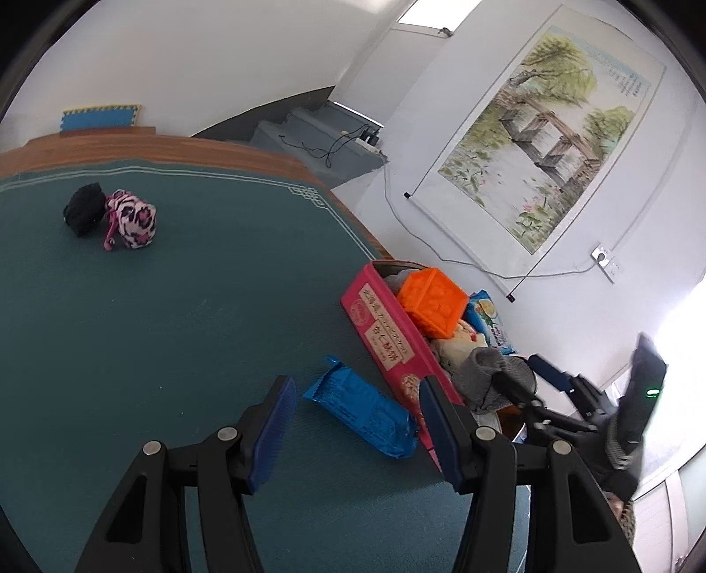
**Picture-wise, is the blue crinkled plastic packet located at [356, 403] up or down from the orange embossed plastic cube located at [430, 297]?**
Down.

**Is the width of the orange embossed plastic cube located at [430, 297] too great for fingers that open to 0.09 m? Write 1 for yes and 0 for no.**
0

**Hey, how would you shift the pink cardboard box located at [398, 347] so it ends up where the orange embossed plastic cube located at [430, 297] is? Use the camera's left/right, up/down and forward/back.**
Right by 0.03 m; up by 0.05 m; back by 0.00 m.

